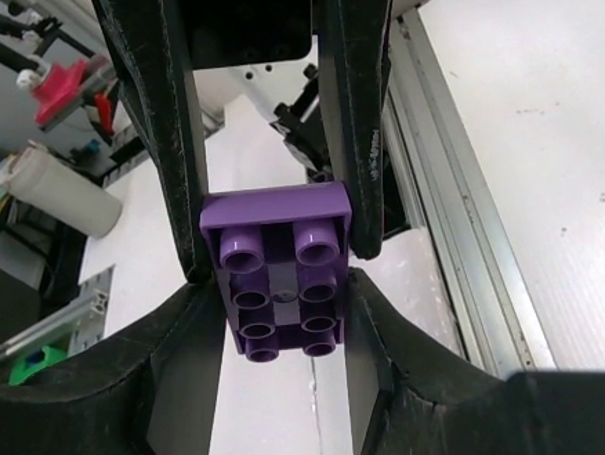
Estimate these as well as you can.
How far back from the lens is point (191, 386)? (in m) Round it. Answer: 0.10 m or so.
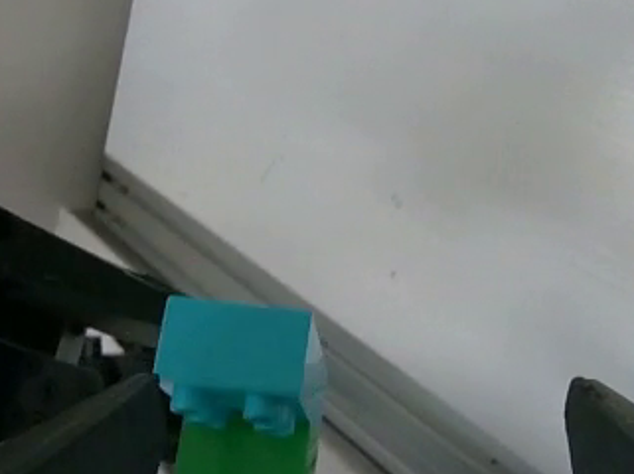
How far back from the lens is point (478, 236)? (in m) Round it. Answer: 0.38 m or so.
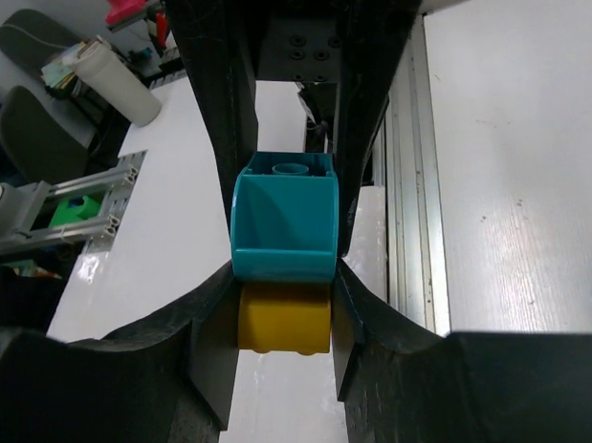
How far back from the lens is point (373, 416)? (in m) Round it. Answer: 0.06 m or so.
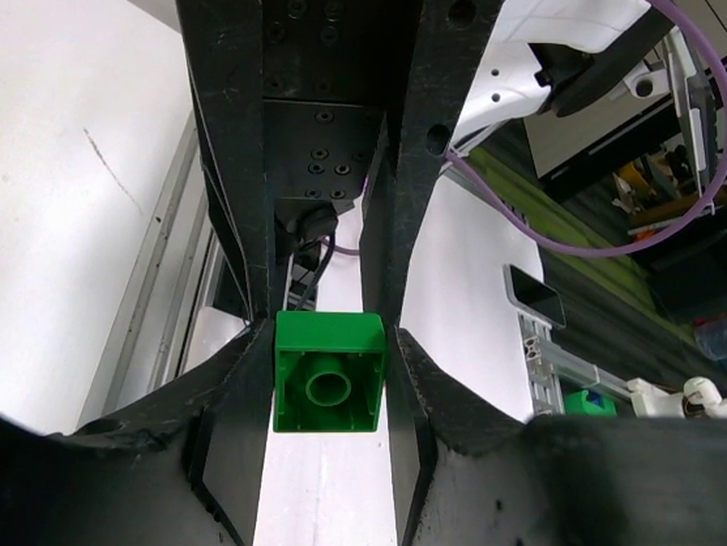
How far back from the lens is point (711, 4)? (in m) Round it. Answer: 2.91 m or so.
